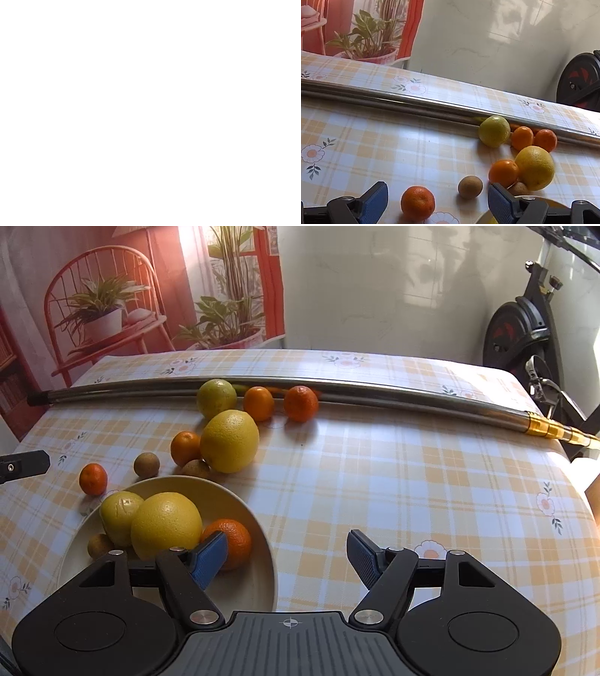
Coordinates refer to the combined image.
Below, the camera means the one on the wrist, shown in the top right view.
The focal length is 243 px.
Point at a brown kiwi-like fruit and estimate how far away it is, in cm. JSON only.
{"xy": [469, 186], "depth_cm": 27.1}
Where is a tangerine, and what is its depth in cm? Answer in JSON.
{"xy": [418, 202], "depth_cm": 22.8}
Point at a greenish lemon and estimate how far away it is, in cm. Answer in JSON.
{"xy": [494, 131], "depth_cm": 34.3}
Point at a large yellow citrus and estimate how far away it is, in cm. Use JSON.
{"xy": [535, 167], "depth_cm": 28.6}
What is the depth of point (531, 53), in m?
1.45
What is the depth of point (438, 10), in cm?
127.0
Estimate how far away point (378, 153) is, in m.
0.30
